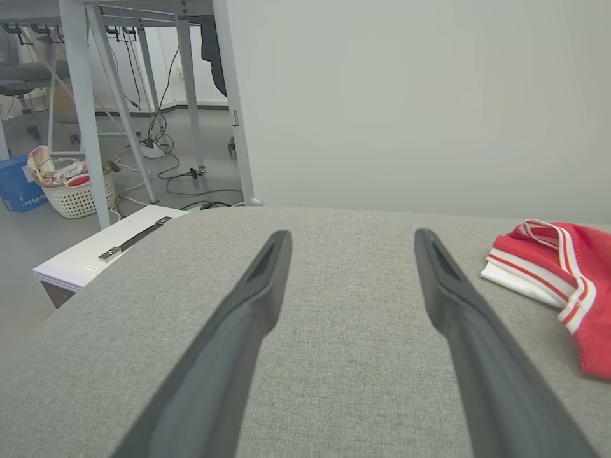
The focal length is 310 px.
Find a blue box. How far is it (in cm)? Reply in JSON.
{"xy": [15, 185], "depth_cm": 118.4}
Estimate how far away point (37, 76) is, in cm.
180.9
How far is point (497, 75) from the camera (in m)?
0.552
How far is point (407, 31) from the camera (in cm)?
54.3
